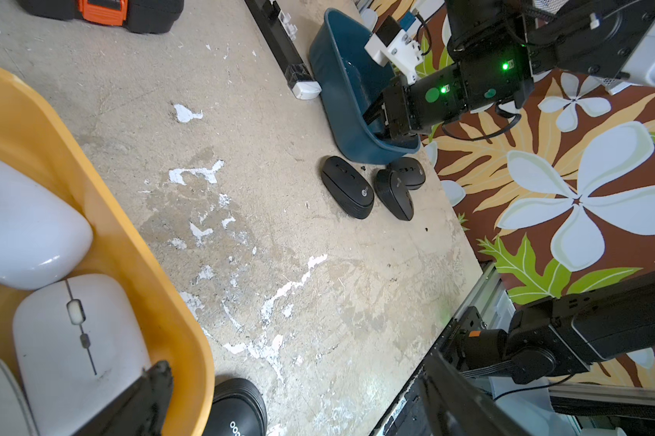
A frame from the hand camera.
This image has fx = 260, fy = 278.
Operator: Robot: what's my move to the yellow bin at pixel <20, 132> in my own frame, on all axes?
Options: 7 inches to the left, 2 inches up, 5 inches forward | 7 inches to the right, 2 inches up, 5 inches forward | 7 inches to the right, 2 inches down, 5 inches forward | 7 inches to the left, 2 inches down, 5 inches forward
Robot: 7 inches to the left, 2 inches up, 5 inches forward
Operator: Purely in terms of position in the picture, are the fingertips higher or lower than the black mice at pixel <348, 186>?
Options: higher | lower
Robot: lower
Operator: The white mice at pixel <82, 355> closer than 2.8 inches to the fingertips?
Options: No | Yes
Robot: No
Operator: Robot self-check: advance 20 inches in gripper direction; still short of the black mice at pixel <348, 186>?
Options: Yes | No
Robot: No
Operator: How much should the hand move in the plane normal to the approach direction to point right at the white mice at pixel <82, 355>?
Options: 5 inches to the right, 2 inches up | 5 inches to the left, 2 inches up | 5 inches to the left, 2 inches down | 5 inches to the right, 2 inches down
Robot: 5 inches to the left, 2 inches down
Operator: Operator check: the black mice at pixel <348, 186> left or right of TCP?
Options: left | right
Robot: right
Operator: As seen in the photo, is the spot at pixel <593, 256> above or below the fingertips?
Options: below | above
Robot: above
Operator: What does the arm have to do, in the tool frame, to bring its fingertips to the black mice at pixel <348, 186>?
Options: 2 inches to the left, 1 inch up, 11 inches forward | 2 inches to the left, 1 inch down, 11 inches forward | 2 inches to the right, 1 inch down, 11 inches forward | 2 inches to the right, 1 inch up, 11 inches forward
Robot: 2 inches to the right, 1 inch down, 11 inches forward
